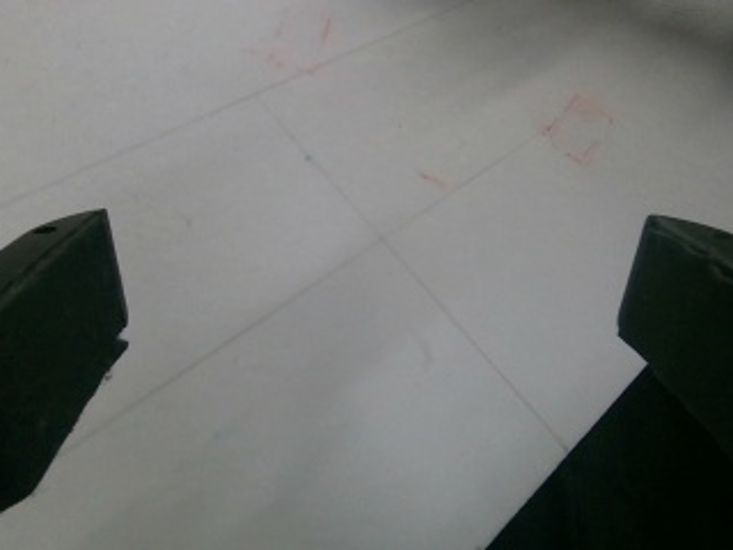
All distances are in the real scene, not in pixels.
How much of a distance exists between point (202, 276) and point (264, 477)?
76mm

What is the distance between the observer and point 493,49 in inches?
11.03

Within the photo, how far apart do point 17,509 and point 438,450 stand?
13.3 cm

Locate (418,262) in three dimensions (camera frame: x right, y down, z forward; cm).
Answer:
(2.1, -0.5, 20.8)

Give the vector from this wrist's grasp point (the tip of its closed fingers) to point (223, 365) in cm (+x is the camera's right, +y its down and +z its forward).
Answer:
(-4.9, 3.6, 6.4)

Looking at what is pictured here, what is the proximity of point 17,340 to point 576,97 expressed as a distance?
28.9 cm

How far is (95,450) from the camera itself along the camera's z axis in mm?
151

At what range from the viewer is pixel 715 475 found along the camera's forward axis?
0.194 metres

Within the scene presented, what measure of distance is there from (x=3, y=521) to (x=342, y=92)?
0.695 ft

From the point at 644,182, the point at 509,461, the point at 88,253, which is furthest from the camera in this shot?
the point at 644,182

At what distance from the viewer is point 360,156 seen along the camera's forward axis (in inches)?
8.90

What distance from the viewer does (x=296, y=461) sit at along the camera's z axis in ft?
0.537

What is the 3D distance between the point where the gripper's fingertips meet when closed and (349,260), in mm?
94

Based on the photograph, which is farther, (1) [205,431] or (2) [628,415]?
(2) [628,415]

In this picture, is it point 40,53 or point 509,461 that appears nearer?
point 509,461

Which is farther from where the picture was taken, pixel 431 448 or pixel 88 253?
pixel 431 448

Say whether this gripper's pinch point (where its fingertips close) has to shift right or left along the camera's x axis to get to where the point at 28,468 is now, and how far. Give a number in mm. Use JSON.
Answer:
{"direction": "left", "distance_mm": 43}

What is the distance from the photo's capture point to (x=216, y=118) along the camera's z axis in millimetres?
218

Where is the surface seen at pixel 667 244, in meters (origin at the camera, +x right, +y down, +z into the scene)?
(0.047, -0.005, 0.079)

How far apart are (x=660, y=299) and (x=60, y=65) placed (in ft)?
0.799

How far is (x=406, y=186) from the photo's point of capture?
224 mm

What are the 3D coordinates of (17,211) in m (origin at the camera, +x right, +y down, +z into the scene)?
(-0.131, -0.024, 0.178)

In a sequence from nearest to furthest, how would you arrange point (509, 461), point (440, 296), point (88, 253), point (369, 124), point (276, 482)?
1. point (88, 253)
2. point (276, 482)
3. point (509, 461)
4. point (440, 296)
5. point (369, 124)

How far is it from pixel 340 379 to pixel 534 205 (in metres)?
0.126

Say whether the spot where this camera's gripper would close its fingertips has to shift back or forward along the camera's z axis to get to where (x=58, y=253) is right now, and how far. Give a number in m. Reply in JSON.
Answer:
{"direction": "back", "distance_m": 0.040}

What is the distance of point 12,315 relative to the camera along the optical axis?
5.9 centimetres

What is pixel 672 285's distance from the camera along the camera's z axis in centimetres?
7.8
